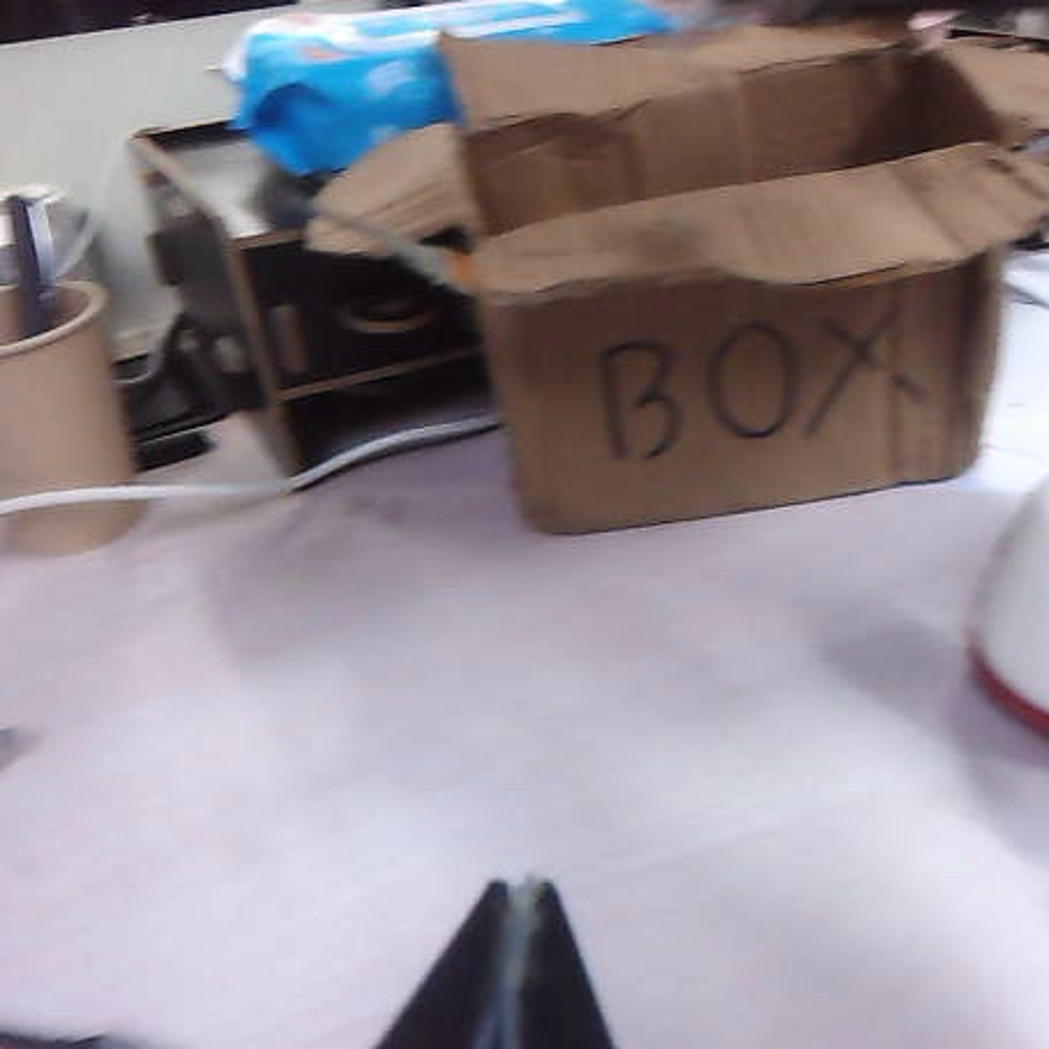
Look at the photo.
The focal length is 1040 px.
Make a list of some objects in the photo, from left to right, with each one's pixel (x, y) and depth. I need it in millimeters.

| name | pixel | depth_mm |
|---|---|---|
| black pen | [33, 243] | 410 |
| black plastic part | [190, 393] | 537 |

